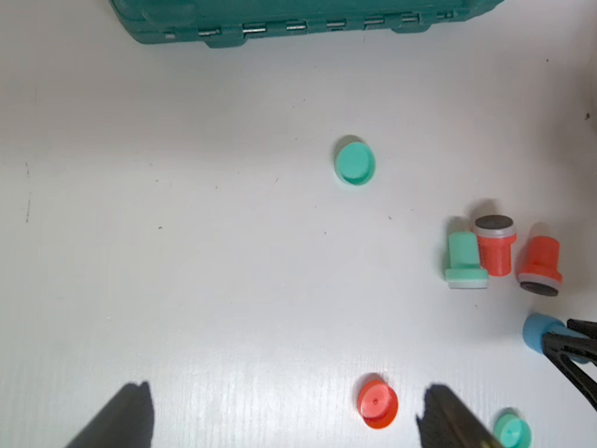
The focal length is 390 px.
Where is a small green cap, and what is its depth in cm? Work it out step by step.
Position in the image: (356, 158)
Edge pixels: (340, 179), (370, 149)
Span in the image = sqrt((370 - 340)^2 + (179 - 149)^2) = 42 px
Actual span: about 2.8 cm
Distance = focal length * actual span / span in the image = 390 * 2.8 / 42 = 26.0 cm
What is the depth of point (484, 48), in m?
0.286
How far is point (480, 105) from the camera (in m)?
0.283
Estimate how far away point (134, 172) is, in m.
0.227
